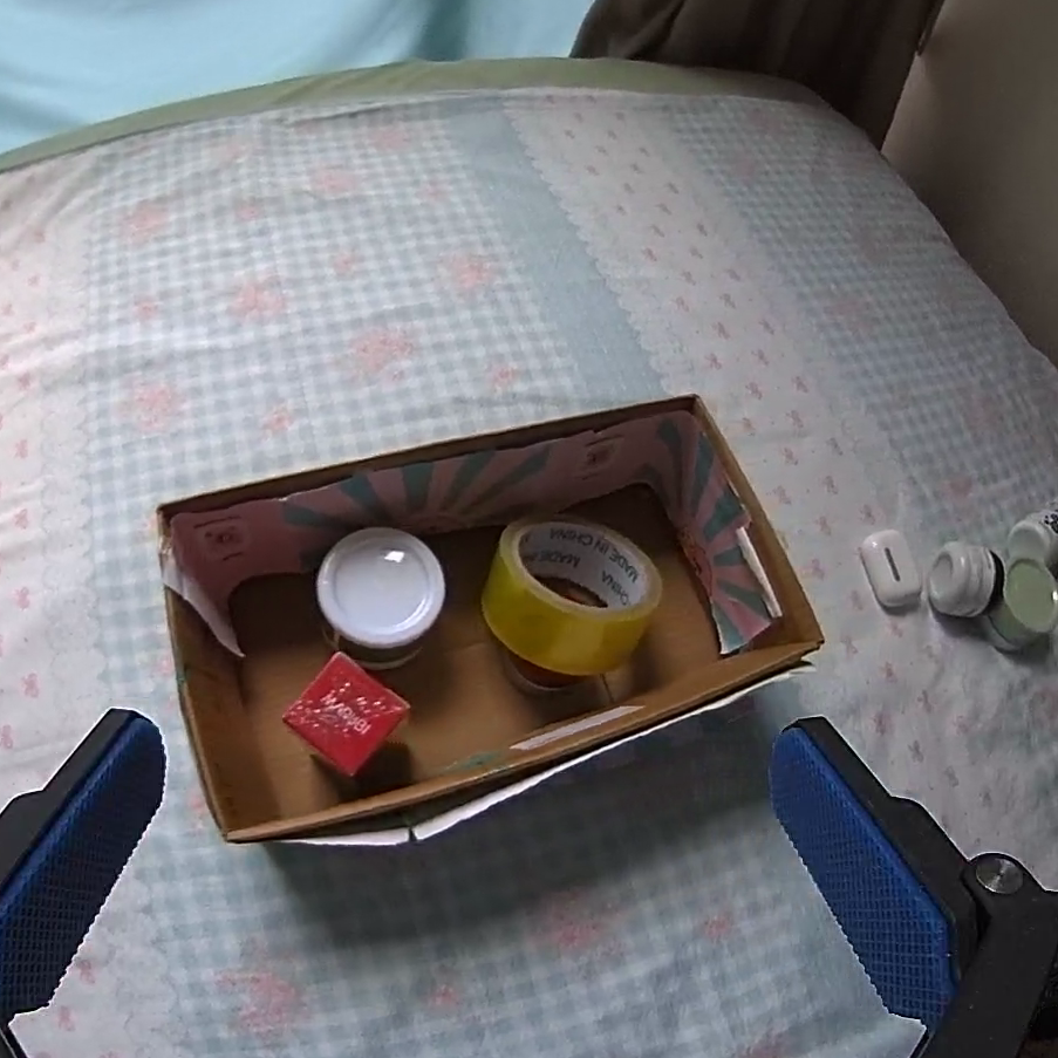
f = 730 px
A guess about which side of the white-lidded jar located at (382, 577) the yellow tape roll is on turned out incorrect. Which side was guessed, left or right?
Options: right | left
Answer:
left
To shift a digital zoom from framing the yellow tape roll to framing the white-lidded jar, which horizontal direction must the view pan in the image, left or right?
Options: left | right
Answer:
left
